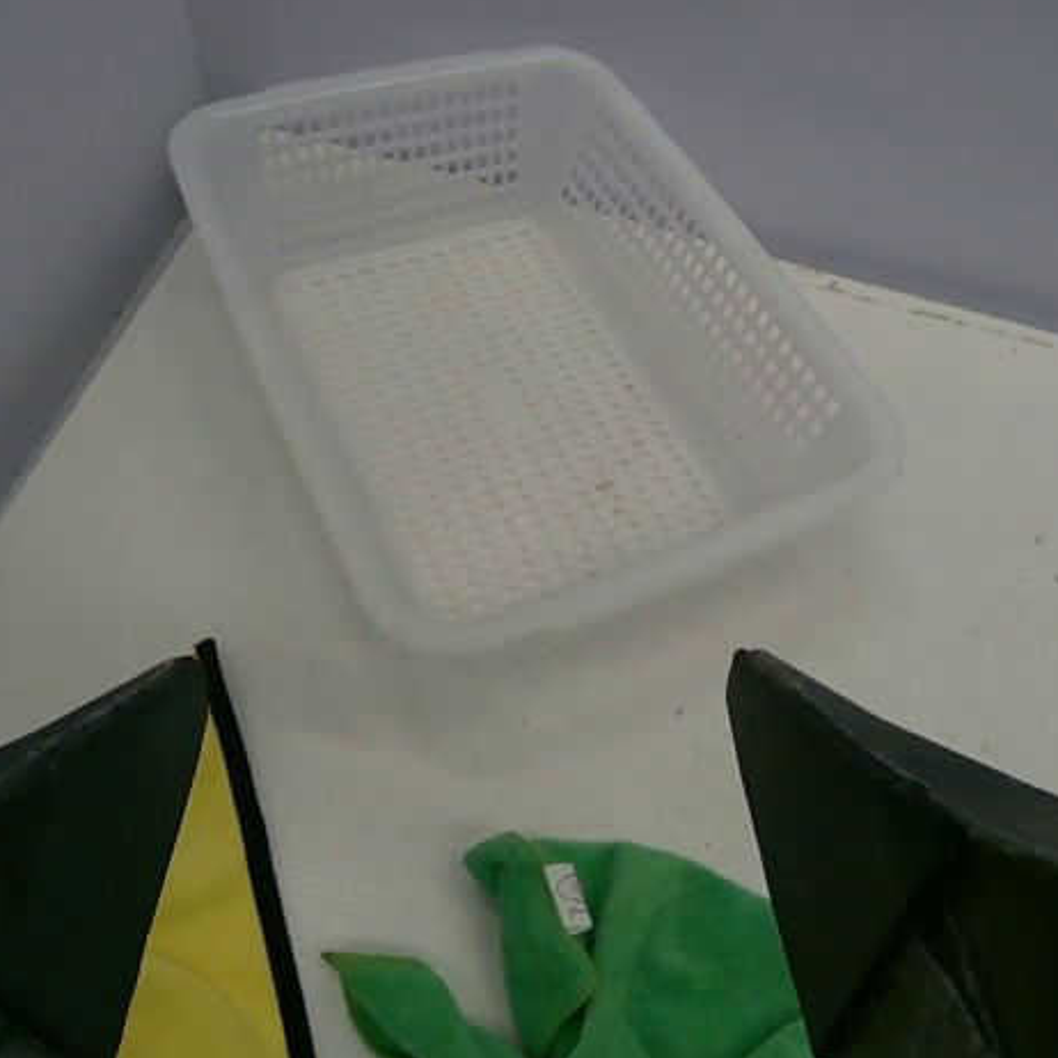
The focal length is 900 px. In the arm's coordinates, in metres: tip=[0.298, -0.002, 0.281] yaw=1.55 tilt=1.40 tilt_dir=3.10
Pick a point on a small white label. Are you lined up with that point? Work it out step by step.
Small white label: at (562, 878)
Where the gripper would land if it went straight down: (429, 916)
Error right in the picture ≈ 0.055 m
Error up in the picture ≈ 0.013 m
Picture right, in the arm's axes = (cos(yaw), sin(yaw)) = (cos(1.55), sin(1.55)) = (0.021, 1.000)
Picture up, in the arm's axes = (-sin(yaw), cos(yaw)) = (-1.000, 0.021)
Move = error right × picture right + error up × picture up = 0.055 × (0.021, 1.000) + 0.013 × (-1.000, 0.021) = (-0.012, 0.055) m
Target = tip + move = (0.298, -0.002) + (-0.012, 0.055) = (0.286, 0.053) m
Distance to move = √((-0.012)² + 0.055²) = 0.056 m
Lined up (within 0.02 m)? 0.056 ≥ 0.02, so no
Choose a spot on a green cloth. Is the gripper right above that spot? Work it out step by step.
Green cloth: at (678, 972)
Where the gripper would land if it went straight down: (429, 916)
Error right in the picture ≈ 0.105 m
Error up in the picture ≈ -0.022 m
Picture right, in the arm's axes = (cos(yaw), sin(yaw)) = (cos(1.55), sin(1.55)) = (0.021, 1.000)
Picture up, in the arm's axes = (-sin(yaw), cos(yaw)) = (-1.000, 0.021)
Move = error right × picture right + error up × picture up = 0.105 × (0.021, 1.000) + (-0.022) × (-1.000, 0.021) = (0.024, 0.105) m
Target = tip + move = (0.298, -0.002) + (0.024, 0.105) = (0.322, 0.103) m
Distance to move = √(0.024² + 0.105²) = 0.108 m
Lined up (within 0.02 m)? 0.108 ≥ 0.02, so no
